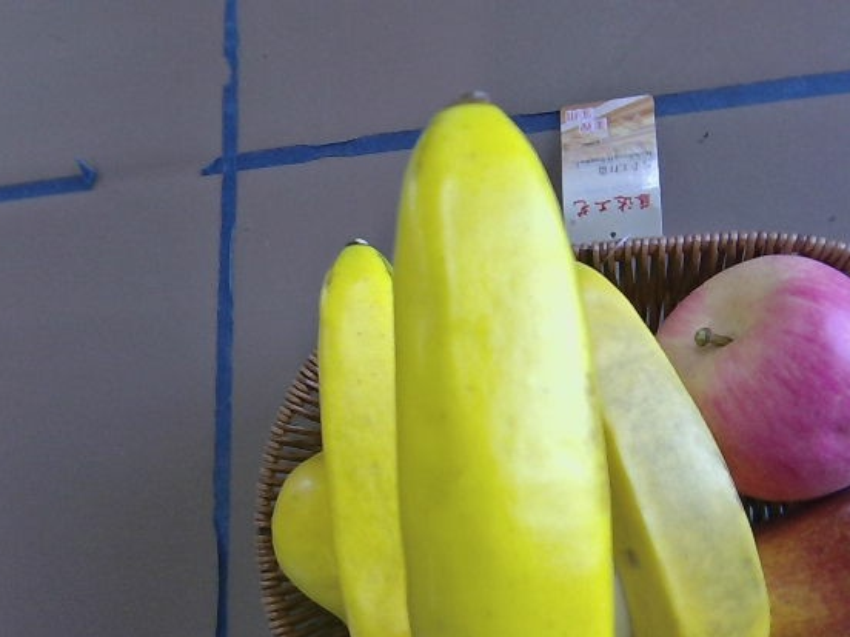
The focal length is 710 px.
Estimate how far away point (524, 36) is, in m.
0.350
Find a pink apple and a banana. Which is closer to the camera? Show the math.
Pink apple: at (787, 354), depth ≈ 22.0 cm
Banana: at (502, 476), depth ≈ 9.7 cm
Depths: 9.7 < 22.0
Closer to the camera: banana
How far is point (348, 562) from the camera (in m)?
0.231
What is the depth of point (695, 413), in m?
0.228
